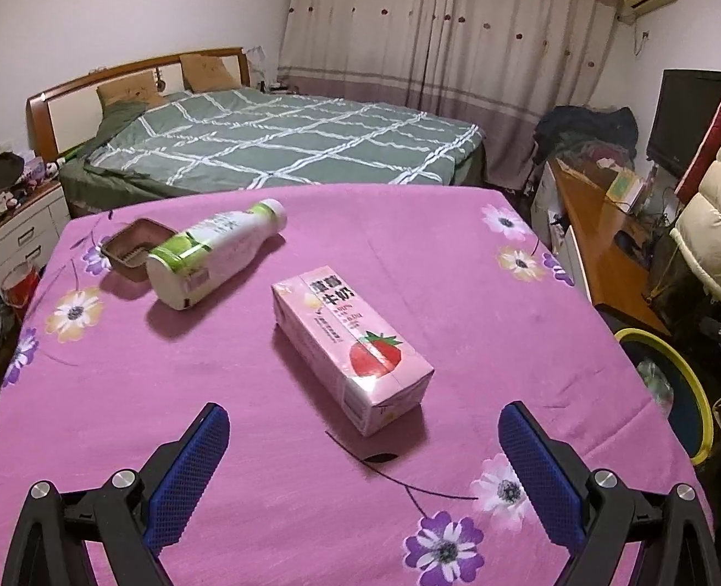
Report the depth value at the small brown tray at (129, 242). Give it in meters.

The distance between the lens and the small brown tray at (129, 242) is 0.302 m.

Between the green checked cover at (275, 141) and the spot at (278, 97), which is at greater depth?

Comparing how far the green checked cover at (275, 141) and the spot at (278, 97) are from the camera, the farther is the spot at (278, 97).

How big is the depth gap between the pink strawberry milk carton at (349, 347) and the pink flowered tablecloth at (253, 531)? Give it in meters.

The additional distance from the camera to the pink strawberry milk carton at (349, 347), beyond the pink flowered tablecloth at (253, 531), is 0.060 m.

How much distance lies between the pink strawberry milk carton at (349, 347) and the pink flowered tablecloth at (253, 531), point to point? Give it in meters.

Straight-line distance, the pink strawberry milk carton at (349, 347) to the pink flowered tablecloth at (253, 531): 0.124 m.

Estimate the camera's range to the spot at (240, 474). Give it in meters.

The depth of the spot at (240, 474) is 0.168 m.

Guess how far the spot at (158, 194) is from the lens. Give it in meters.

Seen from the camera, the spot at (158, 194) lies at a depth of 0.963 m.

Find the distance between the small brown tray at (129, 242) and the spot at (240, 474). Give it in meters.

The actual distance between the small brown tray at (129, 242) and the spot at (240, 474) is close to 0.276 m.

What depth would a depth sensor at the camera report for the spot at (267, 79)? Give it in meters.

The spot at (267, 79) has a depth from the camera of 2.818 m.

